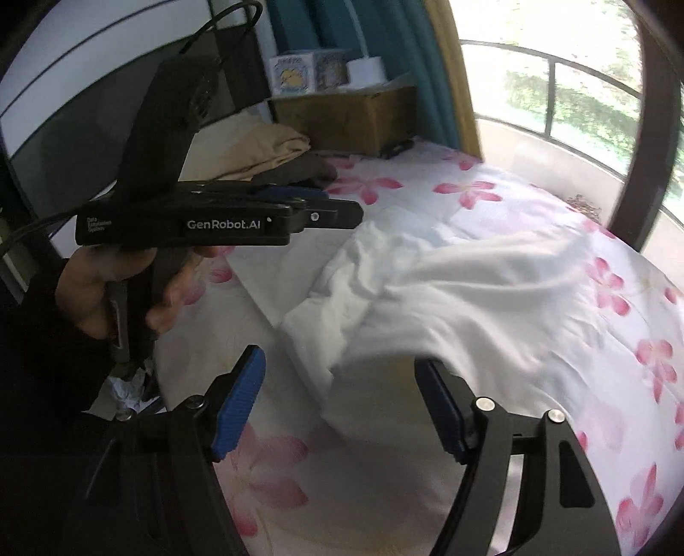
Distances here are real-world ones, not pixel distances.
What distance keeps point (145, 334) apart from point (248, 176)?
0.270 metres

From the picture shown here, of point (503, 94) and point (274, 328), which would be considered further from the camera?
point (503, 94)

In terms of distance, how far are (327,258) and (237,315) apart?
11.3 centimetres

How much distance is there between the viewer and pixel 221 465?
15.1 centimetres

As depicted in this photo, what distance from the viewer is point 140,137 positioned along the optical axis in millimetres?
74

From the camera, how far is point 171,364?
215mm

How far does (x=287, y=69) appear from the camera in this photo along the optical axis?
0.410m

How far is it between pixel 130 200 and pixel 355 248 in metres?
0.233

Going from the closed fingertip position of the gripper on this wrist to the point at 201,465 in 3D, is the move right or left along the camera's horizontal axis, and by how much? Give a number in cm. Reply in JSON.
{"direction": "left", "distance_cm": 3.7}

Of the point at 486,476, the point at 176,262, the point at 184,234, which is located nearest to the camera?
the point at 486,476

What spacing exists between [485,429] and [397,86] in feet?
1.669

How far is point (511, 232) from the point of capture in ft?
0.905

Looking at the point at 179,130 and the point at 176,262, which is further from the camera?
the point at 176,262

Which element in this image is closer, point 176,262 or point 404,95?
point 176,262

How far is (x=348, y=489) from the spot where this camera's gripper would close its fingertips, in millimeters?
99

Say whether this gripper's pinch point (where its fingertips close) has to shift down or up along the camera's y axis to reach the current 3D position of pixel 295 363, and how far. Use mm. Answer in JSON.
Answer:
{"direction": "down", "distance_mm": 24}

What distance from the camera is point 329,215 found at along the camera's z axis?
0.148 metres

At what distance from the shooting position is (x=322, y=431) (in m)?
0.167

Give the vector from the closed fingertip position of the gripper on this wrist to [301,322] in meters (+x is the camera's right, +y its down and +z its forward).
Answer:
(-0.032, -0.007, 0.075)

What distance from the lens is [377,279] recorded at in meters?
0.250

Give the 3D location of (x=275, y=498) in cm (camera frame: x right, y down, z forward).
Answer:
(-4.5, 14.8, 13.4)

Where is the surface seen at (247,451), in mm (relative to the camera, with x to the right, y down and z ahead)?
(-70, 124, 160)

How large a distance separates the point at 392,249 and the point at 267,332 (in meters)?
0.154

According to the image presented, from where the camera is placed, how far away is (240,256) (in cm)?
30.9

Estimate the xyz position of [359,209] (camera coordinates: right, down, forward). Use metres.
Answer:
(0.012, -0.047, 0.163)

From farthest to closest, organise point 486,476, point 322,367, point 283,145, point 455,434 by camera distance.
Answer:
1. point 283,145
2. point 322,367
3. point 455,434
4. point 486,476

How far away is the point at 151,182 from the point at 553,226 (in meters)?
0.423
